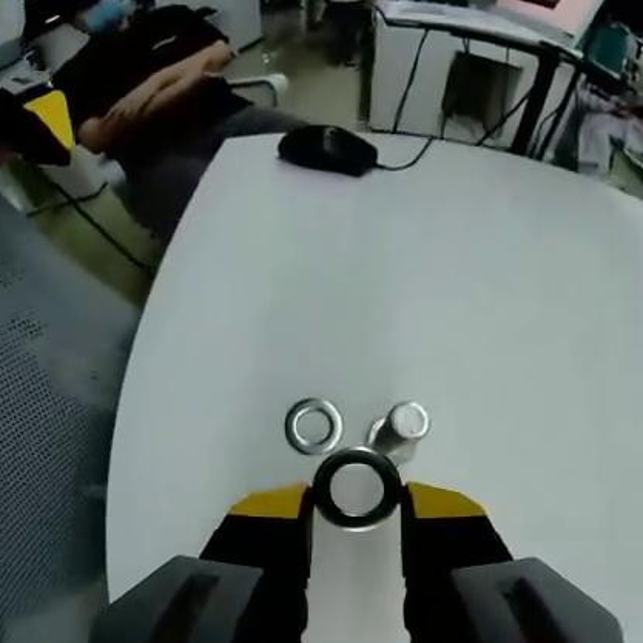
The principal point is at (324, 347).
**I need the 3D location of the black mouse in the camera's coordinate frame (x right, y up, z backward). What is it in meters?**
(-0.031, 0.205, -0.299)

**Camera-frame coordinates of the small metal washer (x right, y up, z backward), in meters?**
(-0.023, -0.041, -0.209)

